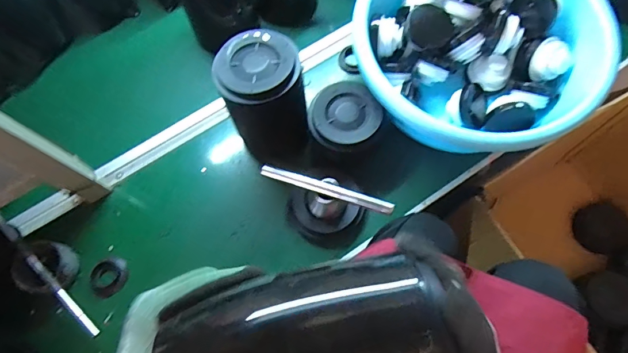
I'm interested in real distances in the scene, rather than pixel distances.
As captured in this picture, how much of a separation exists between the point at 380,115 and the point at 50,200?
0.483 m

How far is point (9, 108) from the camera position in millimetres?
534

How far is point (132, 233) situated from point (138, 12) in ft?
1.187

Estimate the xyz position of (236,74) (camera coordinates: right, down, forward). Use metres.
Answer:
(-0.101, -0.133, 0.505)

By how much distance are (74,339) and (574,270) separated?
0.973 metres

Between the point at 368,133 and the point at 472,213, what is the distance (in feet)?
0.756

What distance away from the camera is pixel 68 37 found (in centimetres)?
58.0

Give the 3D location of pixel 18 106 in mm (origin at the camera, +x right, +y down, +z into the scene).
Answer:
(-415, -98, 544)

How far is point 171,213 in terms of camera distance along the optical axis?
0.594 meters

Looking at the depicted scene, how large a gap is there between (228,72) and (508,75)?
439mm

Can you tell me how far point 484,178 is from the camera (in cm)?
65.7

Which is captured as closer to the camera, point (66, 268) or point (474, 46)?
point (66, 268)

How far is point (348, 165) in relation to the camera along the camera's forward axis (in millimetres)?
644

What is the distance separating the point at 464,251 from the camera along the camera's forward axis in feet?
2.183

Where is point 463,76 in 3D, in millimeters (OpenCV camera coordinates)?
(249, -167, 645)

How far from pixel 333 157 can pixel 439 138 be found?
0.552ft

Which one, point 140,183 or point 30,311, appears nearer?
point 30,311

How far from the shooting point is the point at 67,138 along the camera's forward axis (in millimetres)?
617

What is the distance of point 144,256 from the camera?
57.0 cm

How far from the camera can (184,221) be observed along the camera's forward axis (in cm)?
59.5

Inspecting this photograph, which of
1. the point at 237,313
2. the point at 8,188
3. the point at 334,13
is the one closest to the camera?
the point at 237,313

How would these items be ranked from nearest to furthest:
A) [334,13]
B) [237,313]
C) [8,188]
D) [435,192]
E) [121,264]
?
[237,313] < [8,188] < [121,264] < [435,192] < [334,13]

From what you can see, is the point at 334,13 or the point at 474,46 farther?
the point at 334,13
